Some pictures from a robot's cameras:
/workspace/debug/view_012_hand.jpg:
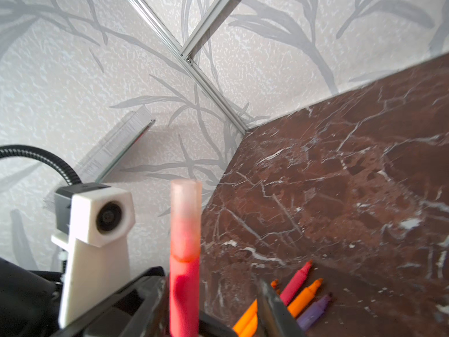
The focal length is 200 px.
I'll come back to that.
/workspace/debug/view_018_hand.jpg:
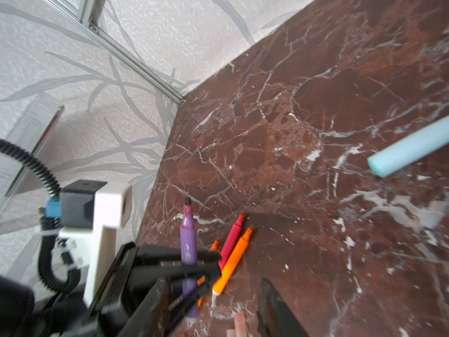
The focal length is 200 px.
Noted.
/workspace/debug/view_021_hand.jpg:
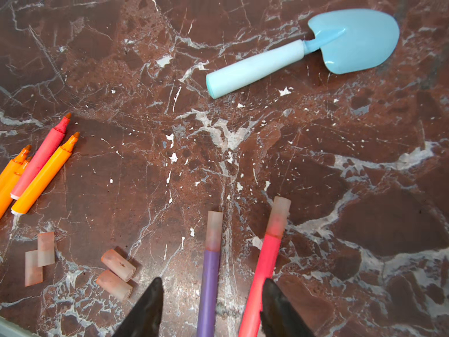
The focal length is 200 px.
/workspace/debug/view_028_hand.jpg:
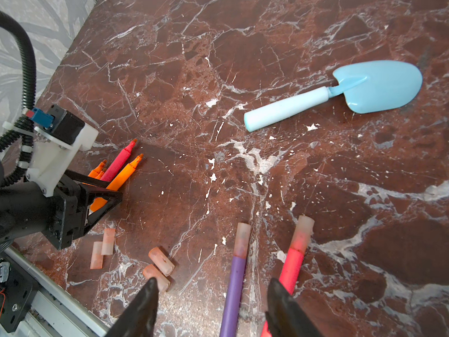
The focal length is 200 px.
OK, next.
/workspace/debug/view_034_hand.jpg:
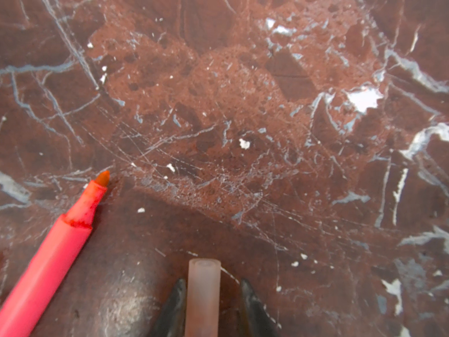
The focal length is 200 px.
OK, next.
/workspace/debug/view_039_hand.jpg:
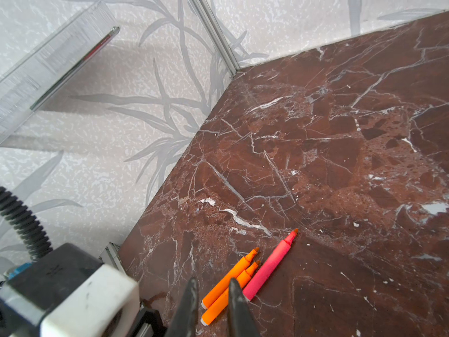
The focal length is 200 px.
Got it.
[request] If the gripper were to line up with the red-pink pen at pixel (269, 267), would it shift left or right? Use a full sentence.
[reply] To reach the red-pink pen at pixel (269, 267), the hand has to go right.
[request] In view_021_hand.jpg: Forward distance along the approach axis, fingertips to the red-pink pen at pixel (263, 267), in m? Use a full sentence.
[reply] Along where the gripper points, the separation between its tips and the red-pink pen at pixel (263, 267) is 0.062 m.
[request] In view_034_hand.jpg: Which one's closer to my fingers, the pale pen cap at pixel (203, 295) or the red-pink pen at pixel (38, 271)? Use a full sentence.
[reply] Between the pale pen cap at pixel (203, 295) and the red-pink pen at pixel (38, 271), the end effector is closest to the pale pen cap.
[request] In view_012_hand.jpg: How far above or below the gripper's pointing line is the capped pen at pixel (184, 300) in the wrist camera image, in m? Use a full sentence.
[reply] In the end effector frame, the vertical misalignment between the approach axis and the capped pen at pixel (184, 300) is 0.008 m down.
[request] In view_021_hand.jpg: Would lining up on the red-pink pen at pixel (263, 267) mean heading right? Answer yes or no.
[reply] Yes.
